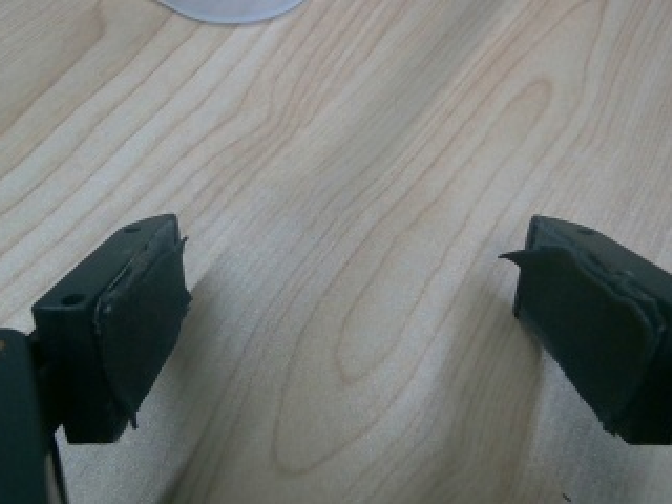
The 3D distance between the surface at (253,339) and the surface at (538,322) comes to 6 cm.
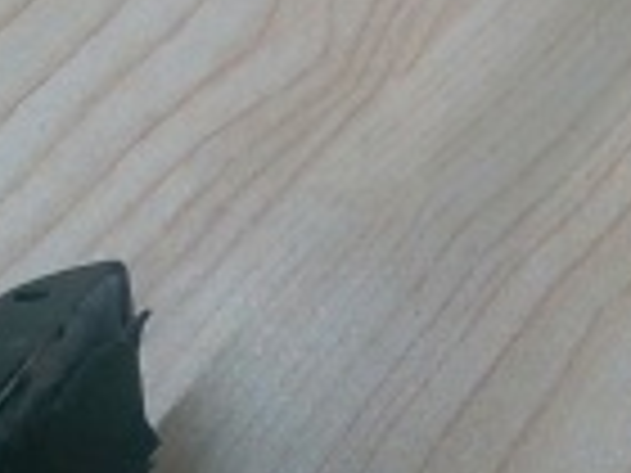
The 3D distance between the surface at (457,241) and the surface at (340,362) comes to 2 cm.
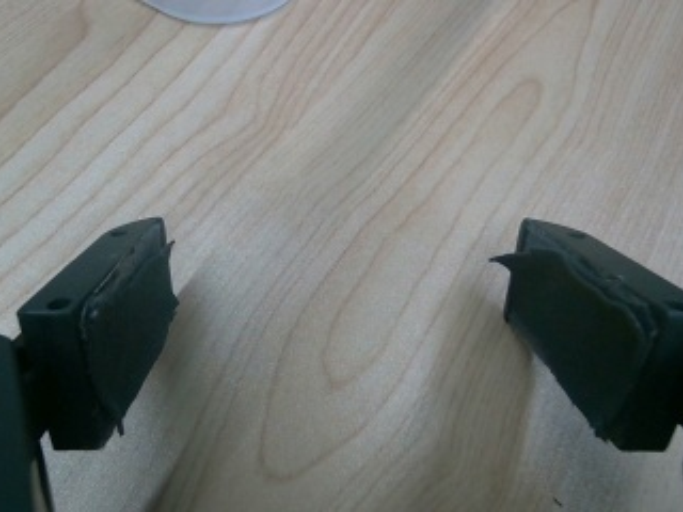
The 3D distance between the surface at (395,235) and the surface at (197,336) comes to 5 cm.
